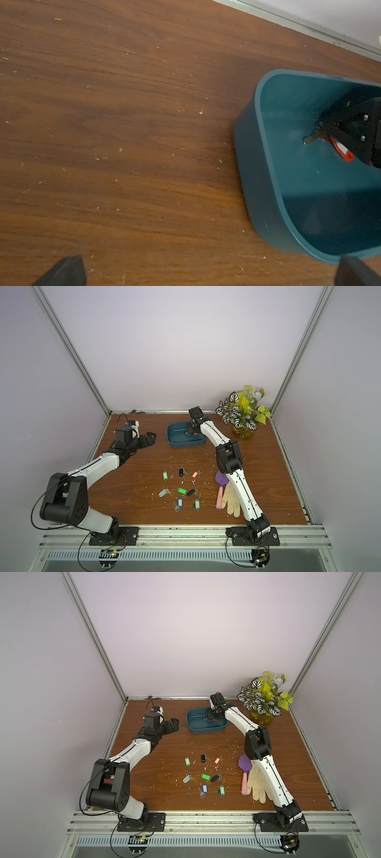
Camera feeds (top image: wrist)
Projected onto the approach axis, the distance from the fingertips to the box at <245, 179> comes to 132 mm.
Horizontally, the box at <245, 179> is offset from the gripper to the right.
